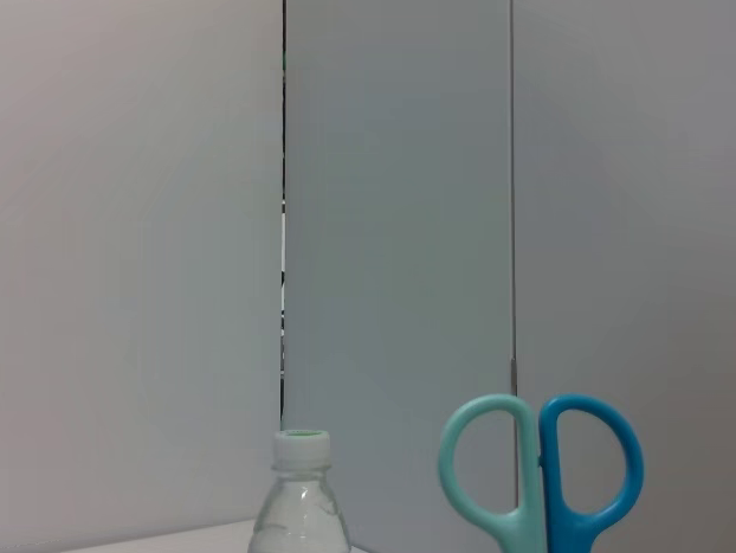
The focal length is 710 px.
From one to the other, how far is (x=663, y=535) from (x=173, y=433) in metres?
0.552

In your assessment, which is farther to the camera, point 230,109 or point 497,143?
point 230,109

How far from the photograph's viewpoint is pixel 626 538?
0.516 metres

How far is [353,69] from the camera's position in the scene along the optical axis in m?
0.817

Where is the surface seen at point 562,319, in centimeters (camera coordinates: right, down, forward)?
(15.4, 3.4, 56.6)

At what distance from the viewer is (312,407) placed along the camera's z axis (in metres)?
0.860

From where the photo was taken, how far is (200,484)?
2.812ft

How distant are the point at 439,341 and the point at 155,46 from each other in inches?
19.12

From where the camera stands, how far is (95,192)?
0.801 metres

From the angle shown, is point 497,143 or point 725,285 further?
point 497,143

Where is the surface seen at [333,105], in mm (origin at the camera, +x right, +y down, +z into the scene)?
(-41, -201, 848)

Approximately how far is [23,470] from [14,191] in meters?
0.291

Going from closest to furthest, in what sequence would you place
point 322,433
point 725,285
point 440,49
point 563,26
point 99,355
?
point 322,433 < point 725,285 < point 563,26 < point 440,49 < point 99,355

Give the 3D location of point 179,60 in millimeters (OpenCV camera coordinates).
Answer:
(-224, -256, 860)

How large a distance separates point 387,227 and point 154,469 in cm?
38.7

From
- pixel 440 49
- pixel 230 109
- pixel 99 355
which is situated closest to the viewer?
pixel 440 49

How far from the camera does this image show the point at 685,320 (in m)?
0.488

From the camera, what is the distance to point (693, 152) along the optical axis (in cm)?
48.9

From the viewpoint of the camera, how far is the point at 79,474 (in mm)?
783

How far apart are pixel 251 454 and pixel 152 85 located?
458 millimetres

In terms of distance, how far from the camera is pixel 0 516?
74.0 cm

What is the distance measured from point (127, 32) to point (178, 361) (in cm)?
38.3
